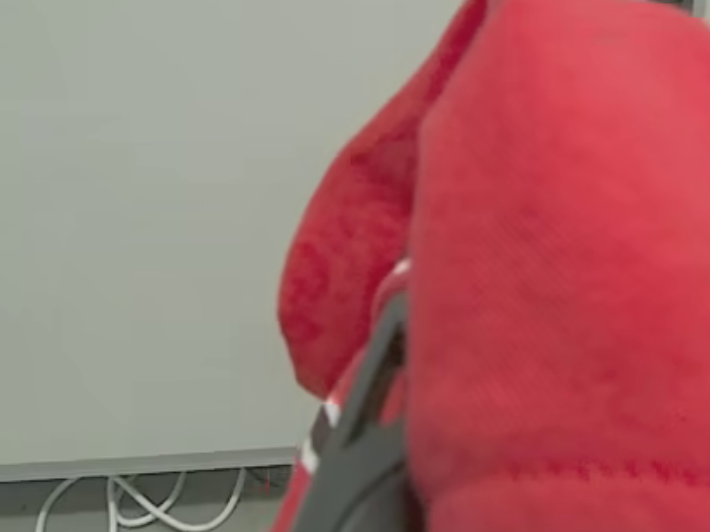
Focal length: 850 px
The scene depth at pixel (375,227) is 12.7 cm.
Pixel (170,334) has a depth from the camera of 77.2 cm.
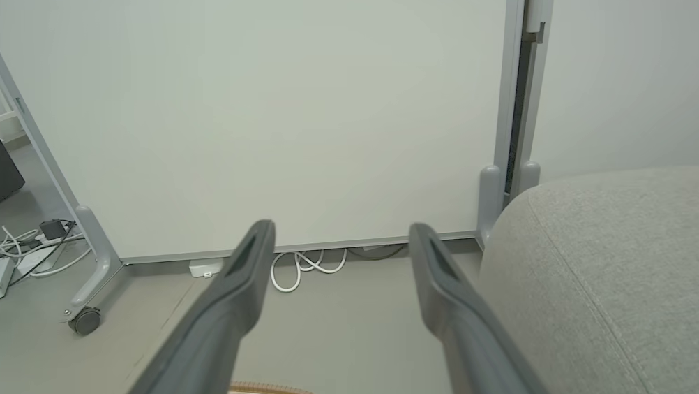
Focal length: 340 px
The scene depth at pixel (22,317) is 84.5 cm.
Pixel (528,291) has a depth from the camera of 33.7 cm.
